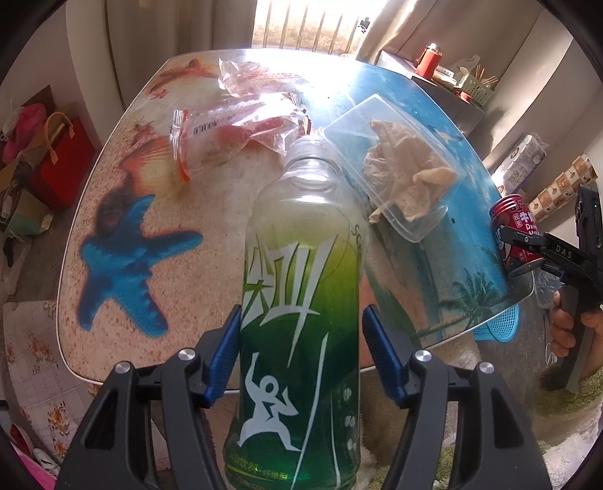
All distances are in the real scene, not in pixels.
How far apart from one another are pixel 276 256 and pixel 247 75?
27.6 cm

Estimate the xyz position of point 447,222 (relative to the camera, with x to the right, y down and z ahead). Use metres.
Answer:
(0.159, -0.034, 0.216)

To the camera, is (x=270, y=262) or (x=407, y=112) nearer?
(x=270, y=262)

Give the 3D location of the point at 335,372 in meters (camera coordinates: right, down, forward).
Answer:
(0.013, 0.045, 0.080)

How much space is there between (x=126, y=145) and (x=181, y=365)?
0.827 ft

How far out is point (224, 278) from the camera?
152 mm

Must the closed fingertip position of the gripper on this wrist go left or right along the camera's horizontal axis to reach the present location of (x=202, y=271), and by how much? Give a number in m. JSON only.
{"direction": "left", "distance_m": 0.068}

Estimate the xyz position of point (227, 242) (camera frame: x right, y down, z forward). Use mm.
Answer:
(-53, -8, 162)

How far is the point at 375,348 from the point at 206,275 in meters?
0.12

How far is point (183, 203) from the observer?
16.8cm

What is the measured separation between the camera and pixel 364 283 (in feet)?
0.56

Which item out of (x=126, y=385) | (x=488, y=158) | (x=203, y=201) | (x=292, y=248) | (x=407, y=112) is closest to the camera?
(x=126, y=385)

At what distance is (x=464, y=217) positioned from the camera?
228mm

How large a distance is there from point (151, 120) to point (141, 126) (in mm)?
15

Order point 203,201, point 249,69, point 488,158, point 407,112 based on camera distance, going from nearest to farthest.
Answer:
point 203,201 < point 249,69 < point 407,112 < point 488,158

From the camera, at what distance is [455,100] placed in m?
0.74

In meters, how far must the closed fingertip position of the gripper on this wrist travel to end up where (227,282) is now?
0.06

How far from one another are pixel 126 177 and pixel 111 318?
5.25 inches

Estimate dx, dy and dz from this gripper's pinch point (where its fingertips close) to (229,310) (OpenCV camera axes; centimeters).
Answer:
(-4.7, 0.2, 1.3)

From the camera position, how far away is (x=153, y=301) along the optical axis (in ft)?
0.44

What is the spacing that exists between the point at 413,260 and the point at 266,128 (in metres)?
0.18

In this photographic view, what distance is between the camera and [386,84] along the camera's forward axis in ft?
1.17

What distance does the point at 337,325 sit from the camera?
0.09 metres

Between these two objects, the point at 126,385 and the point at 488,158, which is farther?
the point at 488,158

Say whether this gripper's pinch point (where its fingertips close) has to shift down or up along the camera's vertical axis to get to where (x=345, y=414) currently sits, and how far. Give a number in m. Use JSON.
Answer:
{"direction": "down", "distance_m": 0.028}

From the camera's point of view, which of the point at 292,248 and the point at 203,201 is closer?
the point at 292,248

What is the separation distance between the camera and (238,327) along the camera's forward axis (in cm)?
9.9
